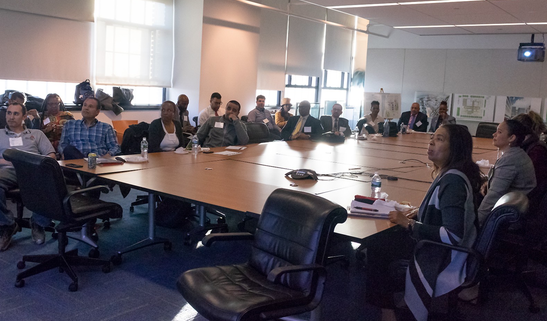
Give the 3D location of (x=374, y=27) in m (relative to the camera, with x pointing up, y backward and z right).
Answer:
(3.79, -13.97, 2.89)

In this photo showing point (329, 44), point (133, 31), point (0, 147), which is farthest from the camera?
point (329, 44)

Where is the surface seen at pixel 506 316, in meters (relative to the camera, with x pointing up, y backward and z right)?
(-1.00, -3.10, 1.49)

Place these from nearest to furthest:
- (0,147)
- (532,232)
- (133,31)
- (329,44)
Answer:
1. (532,232)
2. (0,147)
3. (133,31)
4. (329,44)

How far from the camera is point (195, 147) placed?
4958 millimetres

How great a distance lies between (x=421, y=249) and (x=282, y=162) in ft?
7.95

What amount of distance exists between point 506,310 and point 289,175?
1802 mm

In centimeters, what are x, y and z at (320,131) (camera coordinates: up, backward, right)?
(44, -733, 71)

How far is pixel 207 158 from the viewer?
4.71m

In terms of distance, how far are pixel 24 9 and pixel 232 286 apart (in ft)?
19.6

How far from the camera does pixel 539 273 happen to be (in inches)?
157

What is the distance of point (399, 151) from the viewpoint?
243 inches

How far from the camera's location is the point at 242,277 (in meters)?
2.35

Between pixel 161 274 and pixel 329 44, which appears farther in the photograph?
pixel 329 44

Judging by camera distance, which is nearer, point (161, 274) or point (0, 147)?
point (161, 274)

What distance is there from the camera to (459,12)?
345 inches

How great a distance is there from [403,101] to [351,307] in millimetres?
11519

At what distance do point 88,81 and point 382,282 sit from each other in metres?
6.10

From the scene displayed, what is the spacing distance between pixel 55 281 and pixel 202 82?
583cm

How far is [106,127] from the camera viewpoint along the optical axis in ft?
15.6

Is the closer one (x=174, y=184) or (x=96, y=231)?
(x=174, y=184)

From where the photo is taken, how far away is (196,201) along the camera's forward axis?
2.97 m

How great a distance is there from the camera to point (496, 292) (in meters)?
3.52
